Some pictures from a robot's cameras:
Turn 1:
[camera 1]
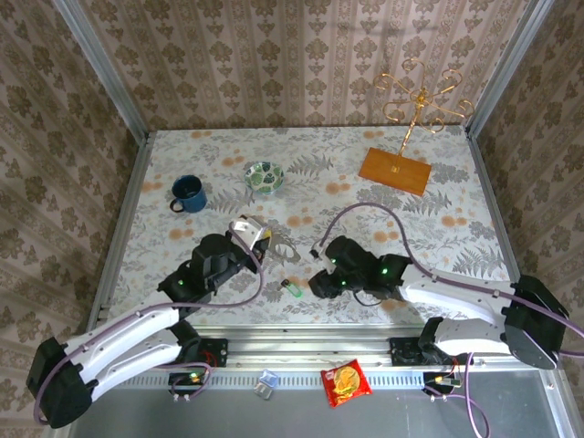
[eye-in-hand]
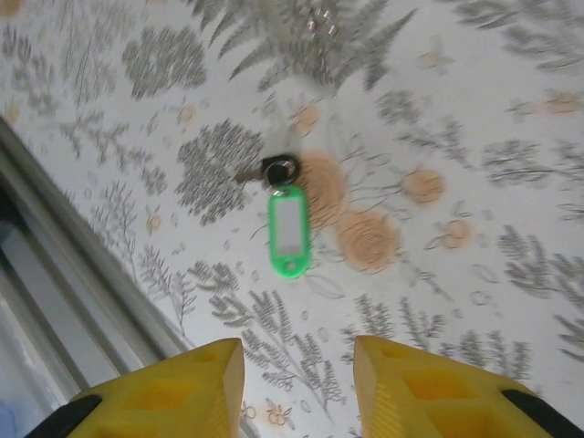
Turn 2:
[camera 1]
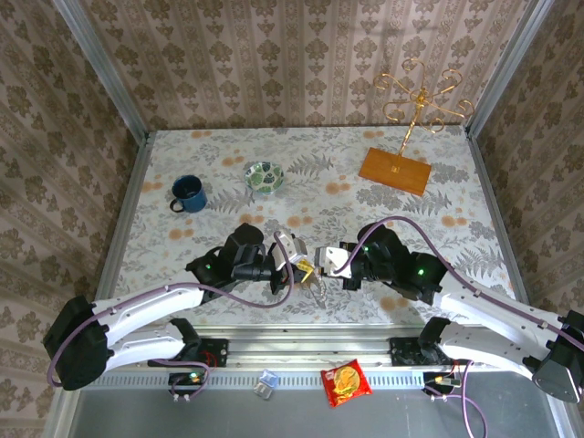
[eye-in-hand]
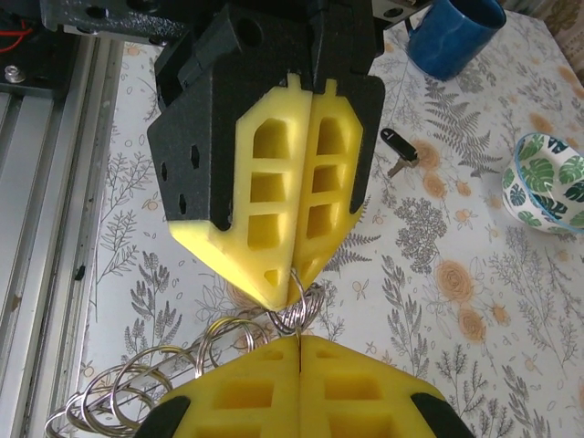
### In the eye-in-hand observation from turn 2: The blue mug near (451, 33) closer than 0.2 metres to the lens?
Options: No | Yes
No

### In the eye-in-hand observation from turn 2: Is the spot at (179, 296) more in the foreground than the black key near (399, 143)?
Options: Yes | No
Yes

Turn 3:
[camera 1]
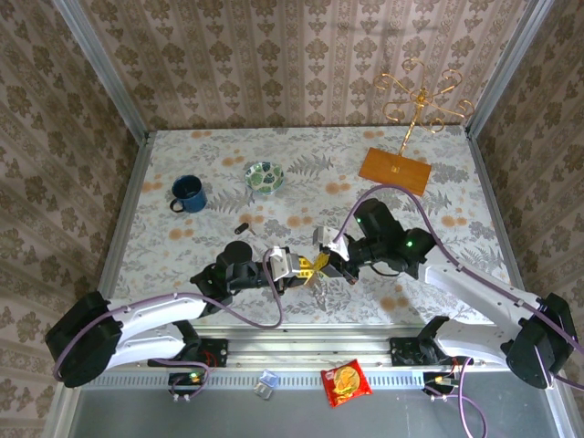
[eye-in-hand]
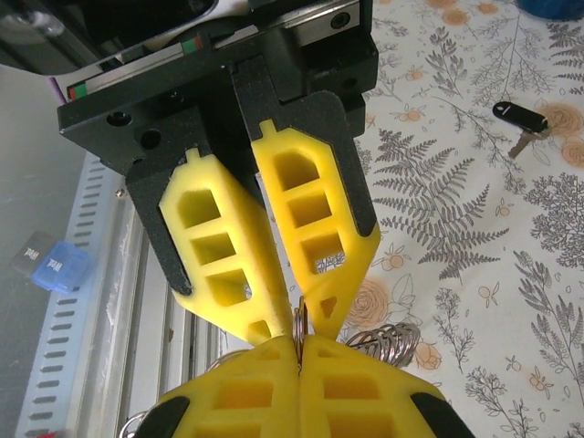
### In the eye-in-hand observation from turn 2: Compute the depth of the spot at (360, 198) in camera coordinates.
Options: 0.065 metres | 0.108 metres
0.108 metres

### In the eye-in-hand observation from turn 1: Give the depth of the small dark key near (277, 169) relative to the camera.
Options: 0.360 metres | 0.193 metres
0.193 metres

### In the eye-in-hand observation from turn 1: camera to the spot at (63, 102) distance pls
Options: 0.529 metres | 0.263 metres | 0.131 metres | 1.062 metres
0.263 metres

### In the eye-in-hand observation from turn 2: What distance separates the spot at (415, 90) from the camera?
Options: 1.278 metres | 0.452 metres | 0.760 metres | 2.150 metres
0.452 metres

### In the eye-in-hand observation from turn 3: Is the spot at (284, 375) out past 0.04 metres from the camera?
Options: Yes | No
Yes

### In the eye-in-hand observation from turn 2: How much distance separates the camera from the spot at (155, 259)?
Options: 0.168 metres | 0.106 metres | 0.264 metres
0.264 metres

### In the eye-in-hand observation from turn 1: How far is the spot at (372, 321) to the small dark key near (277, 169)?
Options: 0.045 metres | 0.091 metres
0.091 metres

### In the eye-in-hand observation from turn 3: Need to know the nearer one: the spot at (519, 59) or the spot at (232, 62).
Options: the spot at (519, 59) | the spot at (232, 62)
the spot at (232, 62)

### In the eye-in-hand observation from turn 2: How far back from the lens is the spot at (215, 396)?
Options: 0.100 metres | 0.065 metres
0.065 metres

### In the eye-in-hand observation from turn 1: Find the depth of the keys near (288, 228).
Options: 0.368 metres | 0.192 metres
0.192 metres

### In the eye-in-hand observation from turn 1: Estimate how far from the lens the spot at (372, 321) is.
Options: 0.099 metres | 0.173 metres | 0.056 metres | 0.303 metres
0.173 metres

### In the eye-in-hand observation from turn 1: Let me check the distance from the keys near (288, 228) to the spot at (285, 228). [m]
0.002 metres

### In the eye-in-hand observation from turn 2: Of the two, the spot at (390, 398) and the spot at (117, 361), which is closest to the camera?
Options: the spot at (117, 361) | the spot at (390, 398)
the spot at (390, 398)

